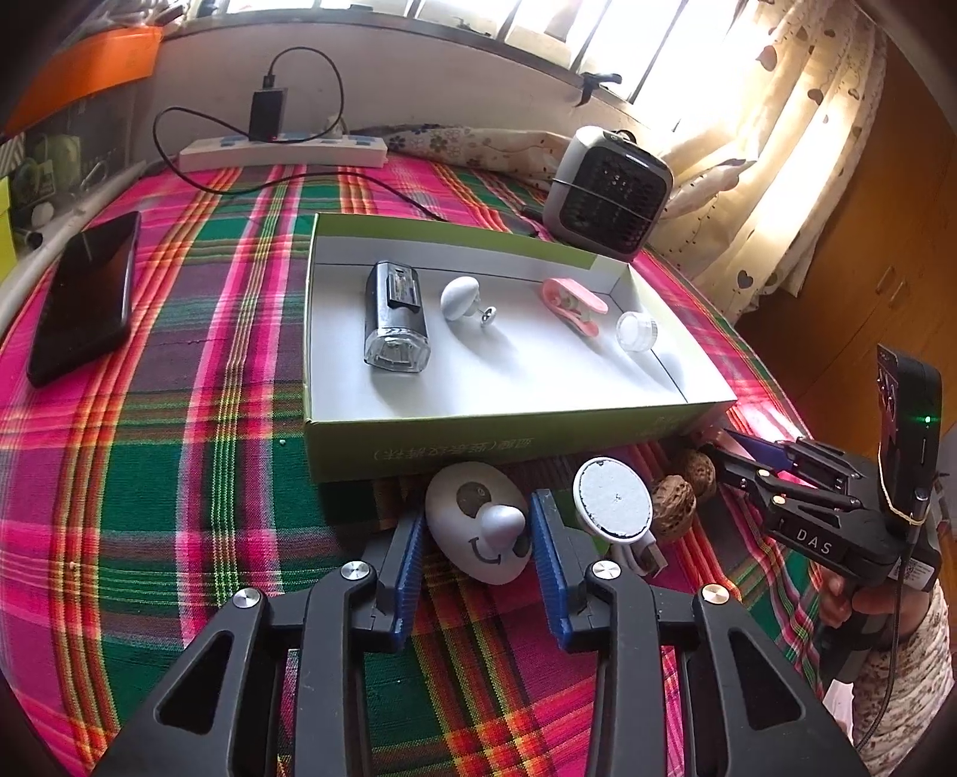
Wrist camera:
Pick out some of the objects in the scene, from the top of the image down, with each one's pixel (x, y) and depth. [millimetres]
1. white power strip: [233, 151], 266 mm
2. small black heater: [607, 193], 307 mm
3. pink plastic clip: [567, 298], 231 mm
4. white mushroom-shaped knob: [460, 298], 188 mm
5. black bicycle light: [396, 339], 148 mm
6. green cardboard box: [524, 385], 186 mm
7. round white metal disc: [613, 503], 118 mm
8. white smiley face object: [475, 515], 110 mm

